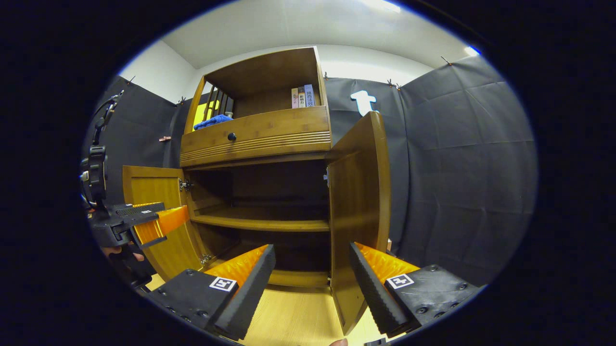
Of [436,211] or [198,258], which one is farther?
[436,211]

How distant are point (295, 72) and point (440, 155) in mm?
980

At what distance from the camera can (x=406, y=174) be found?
37.33 inches

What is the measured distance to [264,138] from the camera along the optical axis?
0.41 meters

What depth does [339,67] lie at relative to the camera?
3.236 ft

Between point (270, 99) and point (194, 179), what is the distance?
0.66 metres

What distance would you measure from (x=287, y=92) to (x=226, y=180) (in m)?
0.69

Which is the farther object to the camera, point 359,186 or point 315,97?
point 315,97

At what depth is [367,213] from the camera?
0.14 meters

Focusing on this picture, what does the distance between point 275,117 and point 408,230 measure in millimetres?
1153

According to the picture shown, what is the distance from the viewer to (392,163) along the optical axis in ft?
3.11

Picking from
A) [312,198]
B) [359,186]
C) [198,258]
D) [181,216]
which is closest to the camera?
[359,186]

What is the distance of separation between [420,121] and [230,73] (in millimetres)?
1218

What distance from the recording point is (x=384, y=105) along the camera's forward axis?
0.96 metres

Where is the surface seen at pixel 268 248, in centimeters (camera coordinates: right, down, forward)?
(-4.1, 8.2, 13.6)

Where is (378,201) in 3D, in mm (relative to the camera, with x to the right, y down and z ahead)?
(59, 23, 117)

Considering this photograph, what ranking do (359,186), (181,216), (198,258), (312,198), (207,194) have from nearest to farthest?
(359,186) → (181,216) → (198,258) → (207,194) → (312,198)

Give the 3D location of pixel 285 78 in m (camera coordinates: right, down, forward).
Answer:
(-0.126, -0.606, 0.667)

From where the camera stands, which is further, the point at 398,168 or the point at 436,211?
the point at 398,168

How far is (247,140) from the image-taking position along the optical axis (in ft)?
1.35

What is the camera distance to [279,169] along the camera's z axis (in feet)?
2.70

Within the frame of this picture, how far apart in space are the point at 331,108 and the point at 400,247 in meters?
1.29

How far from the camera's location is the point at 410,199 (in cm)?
92.5
